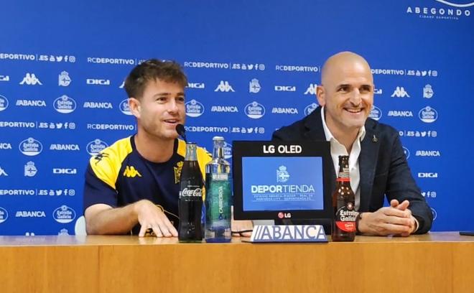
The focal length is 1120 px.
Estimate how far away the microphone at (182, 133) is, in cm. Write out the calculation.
Edges: (178, 124), (186, 143)
Physical size across the view ≈ 5.6 cm
Size in pixels = sqrt((186 - 178)^2 + (143 - 124)^2) = 21 px
Depth = focal length * physical size / size in pixels = 1120 * 5.6 / 21 = 298.7 cm
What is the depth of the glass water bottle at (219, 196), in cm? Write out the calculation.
Edges: (218, 136), (218, 242)
Physical size across the view ≈ 26.6 cm
Size in pixels = 242 - 136 = 106 px
Depth = focal length * physical size / size in pixels = 1120 * 26.6 / 106 = 281.1 cm
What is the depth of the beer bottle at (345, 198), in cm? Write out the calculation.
Edges: (347, 155), (343, 241)
Physical size across the view ≈ 21.9 cm
Size in pixels = sqrt((347 - 343)^2 + (241 - 155)^2) = 86 px
Depth = focal length * physical size / size in pixels = 1120 * 21.9 / 86 = 285.2 cm
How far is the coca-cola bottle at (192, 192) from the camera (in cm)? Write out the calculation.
Edges: (191, 143), (190, 242)
Physical size across the view ≈ 24.7 cm
Size in pixels = sqrt((191 - 190)^2 + (242 - 143)^2) = 99 px
Depth = focal length * physical size / size in pixels = 1120 * 24.7 / 99 = 279.4 cm
